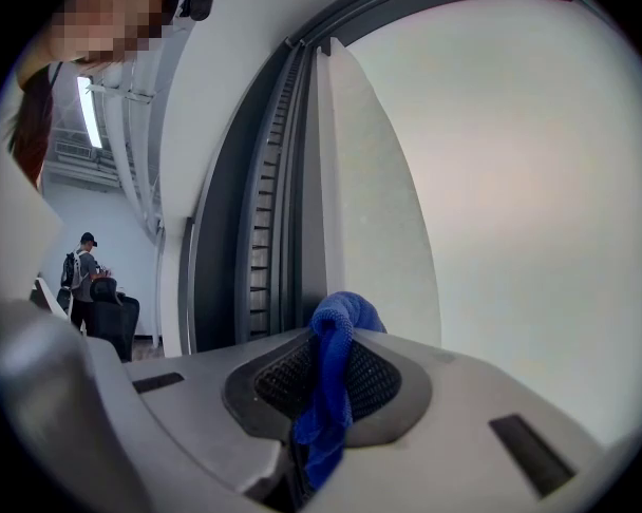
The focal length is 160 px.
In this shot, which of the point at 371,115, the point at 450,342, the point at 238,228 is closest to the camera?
the point at 450,342

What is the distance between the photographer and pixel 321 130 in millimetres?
158

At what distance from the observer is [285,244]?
0.113 m

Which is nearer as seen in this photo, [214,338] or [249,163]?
[214,338]

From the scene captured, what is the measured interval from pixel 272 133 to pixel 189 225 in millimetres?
1778

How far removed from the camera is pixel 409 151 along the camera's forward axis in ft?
0.375

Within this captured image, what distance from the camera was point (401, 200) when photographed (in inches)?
4.59

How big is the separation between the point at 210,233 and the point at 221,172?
0.187ft

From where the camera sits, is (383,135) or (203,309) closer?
(203,309)

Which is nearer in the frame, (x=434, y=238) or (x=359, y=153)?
(x=434, y=238)

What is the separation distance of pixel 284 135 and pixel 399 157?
0.108m

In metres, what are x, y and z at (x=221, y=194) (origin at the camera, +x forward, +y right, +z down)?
(0.119, -0.085, -0.052)

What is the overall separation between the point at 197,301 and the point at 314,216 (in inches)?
4.37

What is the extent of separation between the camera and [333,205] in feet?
0.491

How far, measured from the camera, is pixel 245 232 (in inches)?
4.28

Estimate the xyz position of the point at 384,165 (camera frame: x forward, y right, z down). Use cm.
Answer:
(12.9, 5.9, -8.5)

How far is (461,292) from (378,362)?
0.238 feet

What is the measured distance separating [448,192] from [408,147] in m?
0.058

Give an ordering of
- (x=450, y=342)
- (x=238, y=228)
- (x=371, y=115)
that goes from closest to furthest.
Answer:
(x=450, y=342) → (x=238, y=228) → (x=371, y=115)

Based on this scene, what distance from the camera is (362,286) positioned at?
0.434ft

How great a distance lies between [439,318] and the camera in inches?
3.55

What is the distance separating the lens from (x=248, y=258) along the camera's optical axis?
10.2 centimetres

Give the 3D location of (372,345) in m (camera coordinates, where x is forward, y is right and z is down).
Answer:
(0.076, 0.027, 0.048)
